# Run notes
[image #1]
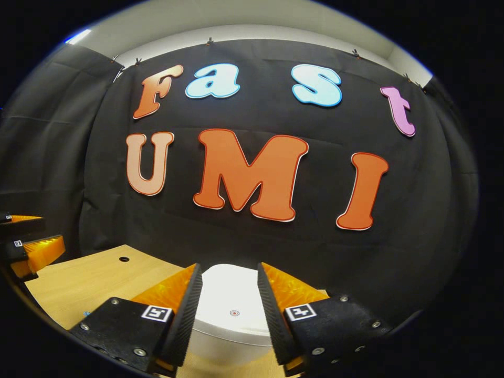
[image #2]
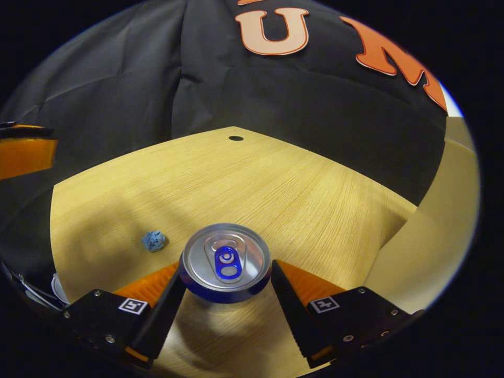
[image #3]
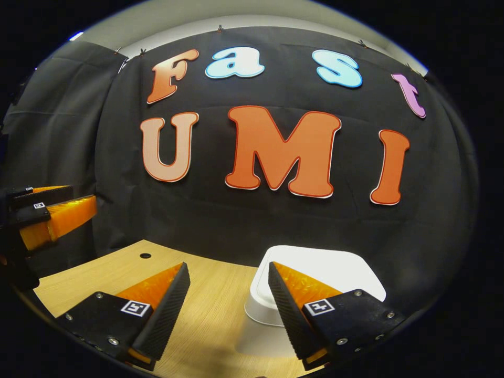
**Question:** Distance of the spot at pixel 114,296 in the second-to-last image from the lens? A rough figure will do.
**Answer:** 48mm

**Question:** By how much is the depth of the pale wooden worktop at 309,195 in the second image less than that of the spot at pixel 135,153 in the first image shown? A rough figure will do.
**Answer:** 280mm

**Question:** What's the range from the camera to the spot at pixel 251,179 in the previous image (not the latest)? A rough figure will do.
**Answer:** 357mm

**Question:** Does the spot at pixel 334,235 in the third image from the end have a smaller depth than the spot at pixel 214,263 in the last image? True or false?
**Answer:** true

